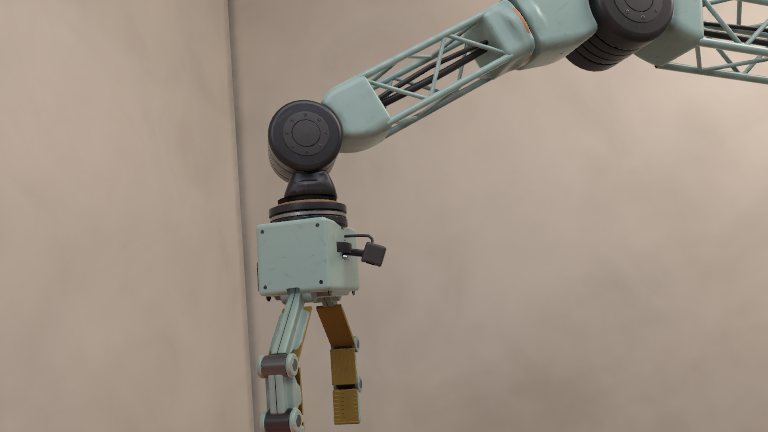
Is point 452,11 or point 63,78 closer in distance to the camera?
point 63,78

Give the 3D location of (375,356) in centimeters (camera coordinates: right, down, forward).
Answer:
(-2.9, 48.1, 189.3)

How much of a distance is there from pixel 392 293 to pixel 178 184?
78.0 centimetres

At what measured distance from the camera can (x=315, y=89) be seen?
2.043 meters

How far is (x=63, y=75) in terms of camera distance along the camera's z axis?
1286 mm

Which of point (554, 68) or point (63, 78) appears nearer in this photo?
point (63, 78)

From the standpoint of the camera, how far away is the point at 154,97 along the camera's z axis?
1622mm

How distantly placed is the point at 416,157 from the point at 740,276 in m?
1.068

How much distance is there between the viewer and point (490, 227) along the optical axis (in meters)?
1.848

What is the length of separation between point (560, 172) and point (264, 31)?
1217mm

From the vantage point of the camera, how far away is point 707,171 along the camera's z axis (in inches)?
67.49

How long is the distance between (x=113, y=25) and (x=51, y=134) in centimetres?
41.4

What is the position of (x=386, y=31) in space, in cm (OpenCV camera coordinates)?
(0.9, -66.8, 200.2)

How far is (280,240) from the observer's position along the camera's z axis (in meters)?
0.582

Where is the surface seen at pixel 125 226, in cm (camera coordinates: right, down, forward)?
(-66.9, 2.7, 143.2)

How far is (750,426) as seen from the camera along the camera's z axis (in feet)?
5.316

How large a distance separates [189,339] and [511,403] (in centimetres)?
102.5

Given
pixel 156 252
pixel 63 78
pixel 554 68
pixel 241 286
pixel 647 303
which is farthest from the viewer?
pixel 241 286

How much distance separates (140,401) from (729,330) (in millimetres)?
1679

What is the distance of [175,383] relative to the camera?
1.557 meters

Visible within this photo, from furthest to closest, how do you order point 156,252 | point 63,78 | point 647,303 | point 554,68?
point 554,68 > point 647,303 > point 156,252 > point 63,78

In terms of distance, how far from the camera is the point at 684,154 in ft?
5.689

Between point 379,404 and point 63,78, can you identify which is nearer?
point 63,78
